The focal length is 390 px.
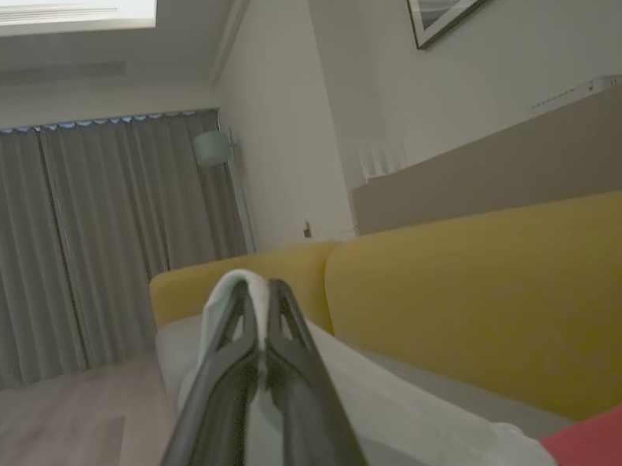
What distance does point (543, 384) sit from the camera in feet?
2.347

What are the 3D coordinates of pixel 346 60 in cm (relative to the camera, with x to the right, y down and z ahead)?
(16.1, -81.1, 188.7)

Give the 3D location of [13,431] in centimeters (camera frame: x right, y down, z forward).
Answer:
(-159.2, 107.2, 177.0)

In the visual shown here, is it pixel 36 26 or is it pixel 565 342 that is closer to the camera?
pixel 565 342

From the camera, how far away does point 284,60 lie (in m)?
2.172

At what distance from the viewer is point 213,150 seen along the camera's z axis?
117.34 inches

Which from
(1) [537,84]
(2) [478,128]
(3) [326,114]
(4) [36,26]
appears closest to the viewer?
(1) [537,84]

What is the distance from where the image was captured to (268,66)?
2.386 meters

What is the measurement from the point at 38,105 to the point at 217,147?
1.539 metres

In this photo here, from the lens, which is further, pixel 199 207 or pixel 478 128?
pixel 199 207

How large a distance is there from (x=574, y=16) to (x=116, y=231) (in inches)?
124.83

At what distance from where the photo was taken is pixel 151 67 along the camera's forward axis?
10.223 feet

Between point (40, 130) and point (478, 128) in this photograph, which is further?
point (40, 130)

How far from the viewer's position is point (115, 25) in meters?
2.439

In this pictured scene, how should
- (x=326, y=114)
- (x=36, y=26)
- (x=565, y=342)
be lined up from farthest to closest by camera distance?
(x=36, y=26), (x=326, y=114), (x=565, y=342)

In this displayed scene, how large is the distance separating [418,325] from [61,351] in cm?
305.7

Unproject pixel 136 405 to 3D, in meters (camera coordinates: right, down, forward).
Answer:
(-0.928, 0.926, 1.882)

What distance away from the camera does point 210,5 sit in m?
2.620

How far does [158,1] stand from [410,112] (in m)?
1.845

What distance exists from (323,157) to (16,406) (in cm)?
251.3

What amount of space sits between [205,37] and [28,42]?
4.048 feet

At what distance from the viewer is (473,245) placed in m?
0.857

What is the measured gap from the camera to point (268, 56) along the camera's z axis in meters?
2.362
